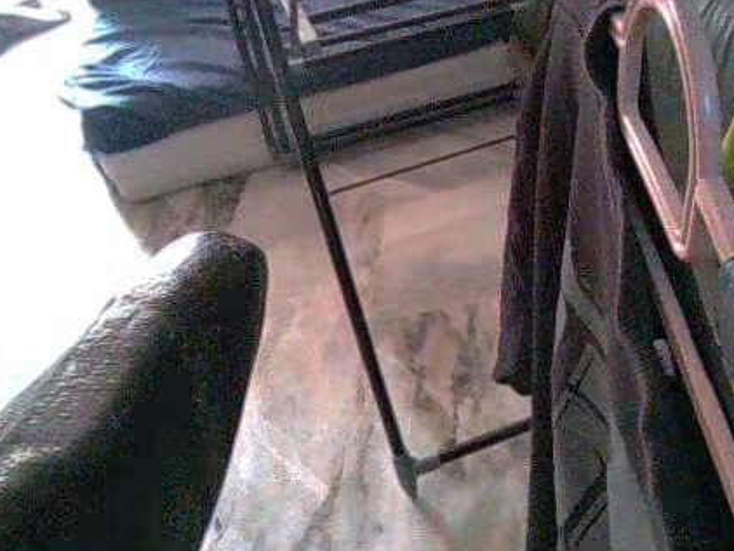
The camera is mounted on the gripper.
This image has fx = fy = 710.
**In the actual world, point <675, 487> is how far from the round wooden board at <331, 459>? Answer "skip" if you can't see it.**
skip

**Locate a dark garment and estimate the distance from the camera (centimetres). Answer "skip" if you can't see it.**
<573, 341>, 36.9 centimetres

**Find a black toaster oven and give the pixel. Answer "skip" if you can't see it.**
skip

